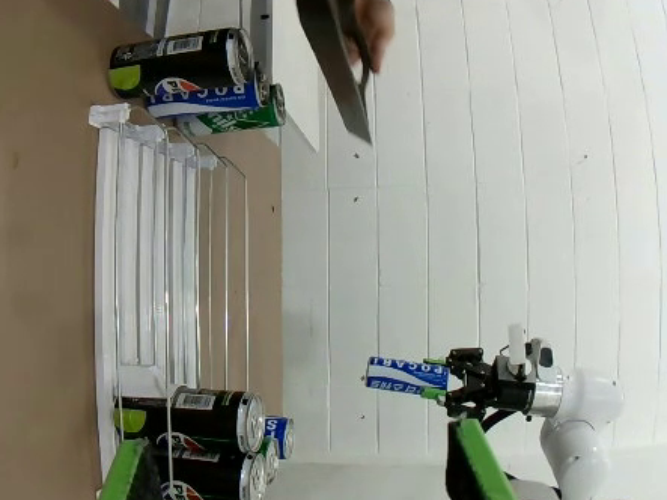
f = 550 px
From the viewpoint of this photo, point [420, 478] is 202.3 centimeters away.
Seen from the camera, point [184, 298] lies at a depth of 65.2 centimeters.
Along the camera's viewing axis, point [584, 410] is 79.6 centimeters out.
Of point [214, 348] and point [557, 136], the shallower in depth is point [214, 348].
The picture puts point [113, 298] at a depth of 48.8 centimeters.
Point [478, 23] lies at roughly 214.4 centimeters from the camera.
